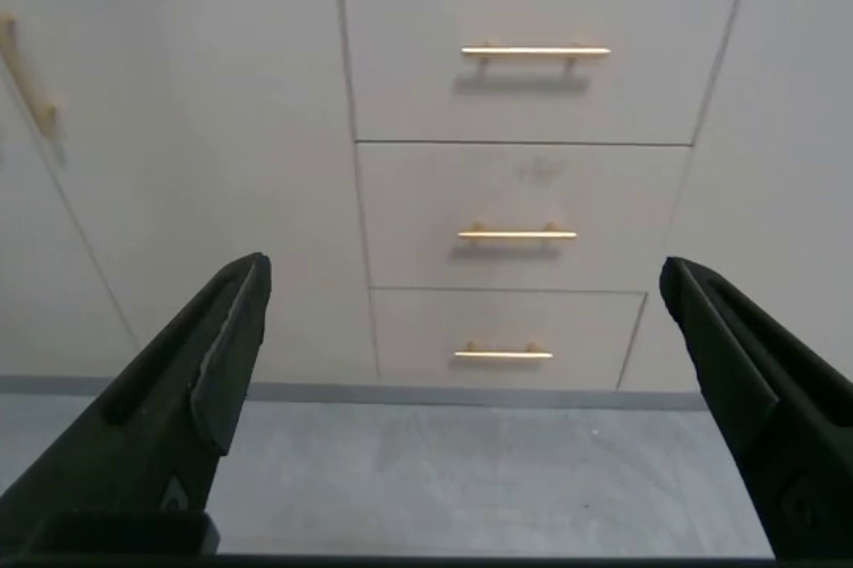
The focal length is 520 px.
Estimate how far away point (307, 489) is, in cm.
83.7
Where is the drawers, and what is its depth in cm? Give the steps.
Pixel: (517, 188)
Endpoints: (367, 213), (667, 220)
Size in the image = √((667 − 367)² + (220 − 213)²) = 300 px
Actual size ≈ 38.2 cm
Depth = focal length × actual size ÷ size in the image = 520 × 38.2 ÷ 300 = 66.2 cm
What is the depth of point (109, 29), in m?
0.545
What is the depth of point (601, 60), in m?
0.544
